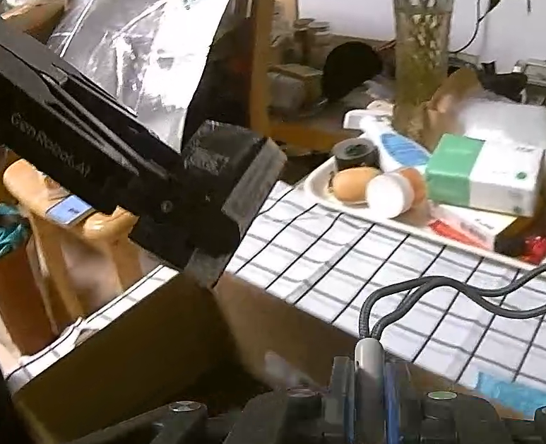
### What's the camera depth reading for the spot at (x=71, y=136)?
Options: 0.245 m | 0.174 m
0.174 m

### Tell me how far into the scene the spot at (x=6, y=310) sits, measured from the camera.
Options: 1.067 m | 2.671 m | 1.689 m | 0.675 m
1.067 m

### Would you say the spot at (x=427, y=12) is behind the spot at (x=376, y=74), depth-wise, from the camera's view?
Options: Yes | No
No

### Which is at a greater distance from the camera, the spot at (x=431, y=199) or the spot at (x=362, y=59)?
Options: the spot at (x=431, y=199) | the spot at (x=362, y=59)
the spot at (x=362, y=59)

